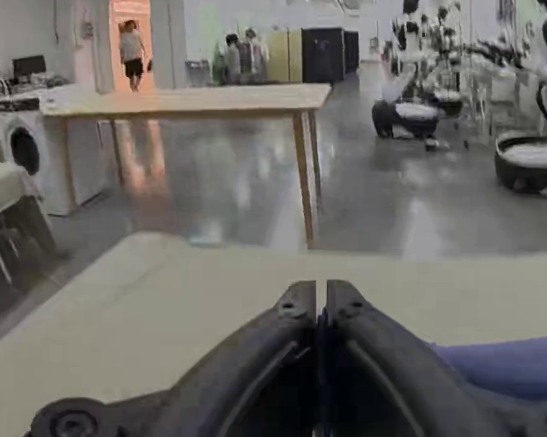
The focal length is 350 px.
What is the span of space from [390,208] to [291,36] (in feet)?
20.45

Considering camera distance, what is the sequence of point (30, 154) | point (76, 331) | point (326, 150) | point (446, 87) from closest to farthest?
1. point (76, 331)
2. point (30, 154)
3. point (326, 150)
4. point (446, 87)

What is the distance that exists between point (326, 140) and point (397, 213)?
1875 millimetres

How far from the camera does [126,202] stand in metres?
2.54

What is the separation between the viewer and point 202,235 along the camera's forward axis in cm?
206.8

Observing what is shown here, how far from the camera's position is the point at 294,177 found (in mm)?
2897

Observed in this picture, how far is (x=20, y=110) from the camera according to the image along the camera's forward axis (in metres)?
1.95

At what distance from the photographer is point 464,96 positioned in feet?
13.28

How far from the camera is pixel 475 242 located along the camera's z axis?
169.8 cm

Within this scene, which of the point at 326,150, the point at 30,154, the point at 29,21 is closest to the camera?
the point at 30,154

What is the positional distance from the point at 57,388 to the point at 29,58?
7312 mm

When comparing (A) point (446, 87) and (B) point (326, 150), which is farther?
(A) point (446, 87)

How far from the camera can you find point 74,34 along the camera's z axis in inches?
229.64

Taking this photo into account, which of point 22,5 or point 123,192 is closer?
point 123,192

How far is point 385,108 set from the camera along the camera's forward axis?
132.93 inches

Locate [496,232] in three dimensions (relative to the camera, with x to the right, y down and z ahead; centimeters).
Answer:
(126.2, 14.0, 174.2)

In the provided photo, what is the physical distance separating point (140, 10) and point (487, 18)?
6.68 meters

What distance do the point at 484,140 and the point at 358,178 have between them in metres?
1.74

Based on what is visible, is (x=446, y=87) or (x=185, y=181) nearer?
(x=185, y=181)

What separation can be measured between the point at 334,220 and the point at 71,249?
1615mm

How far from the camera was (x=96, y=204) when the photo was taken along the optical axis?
248.8cm

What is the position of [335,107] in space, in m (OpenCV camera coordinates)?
(0.997, -1.780, 5.367)

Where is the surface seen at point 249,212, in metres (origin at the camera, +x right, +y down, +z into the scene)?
(-0.159, -0.036, 2.335)
